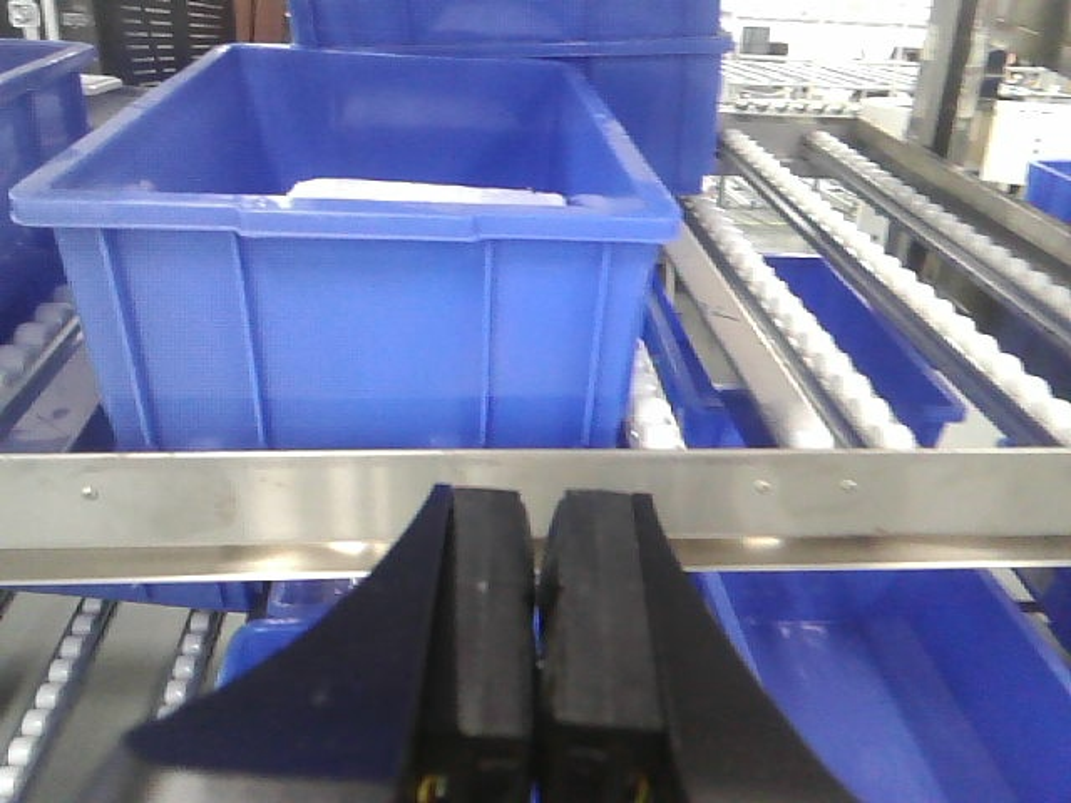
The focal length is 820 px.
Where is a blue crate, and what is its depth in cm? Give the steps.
Pixel: (352, 251)
Endpoints: (59, 247), (660, 247)
Size in the image = 660 − 59 = 601 px
Physical size ≈ 32.3 cm
Depth = focal length × physical size / size in the image = 820 × 32.3 / 601 = 44.1 cm
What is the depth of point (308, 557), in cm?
47.6
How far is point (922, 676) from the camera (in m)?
1.070
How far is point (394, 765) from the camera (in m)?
0.062
